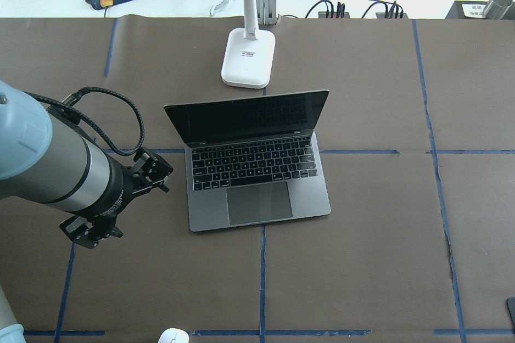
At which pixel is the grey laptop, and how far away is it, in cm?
(219, 138), 89.5 cm
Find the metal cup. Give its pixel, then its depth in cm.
(496, 9), 107.5 cm
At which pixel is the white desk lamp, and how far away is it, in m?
(247, 60), 0.966 m
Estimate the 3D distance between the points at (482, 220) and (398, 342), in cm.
32.9
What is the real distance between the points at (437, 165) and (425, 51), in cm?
32.8
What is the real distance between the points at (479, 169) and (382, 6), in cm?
57.3
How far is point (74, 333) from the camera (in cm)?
75.6
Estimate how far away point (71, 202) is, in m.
0.365
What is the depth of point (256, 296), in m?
0.780
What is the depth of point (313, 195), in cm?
85.2
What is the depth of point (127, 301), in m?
0.775
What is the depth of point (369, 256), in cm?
81.6
